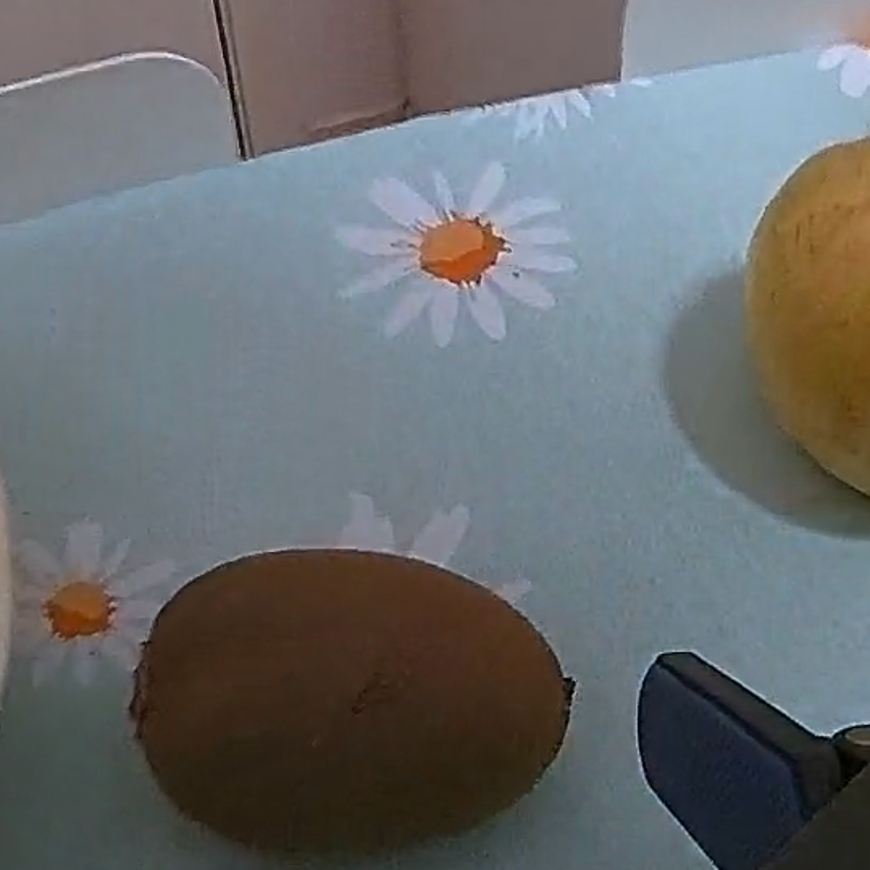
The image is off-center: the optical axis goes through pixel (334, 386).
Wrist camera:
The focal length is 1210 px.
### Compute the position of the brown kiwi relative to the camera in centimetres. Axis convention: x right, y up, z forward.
(0.2, -4.1, 16.4)

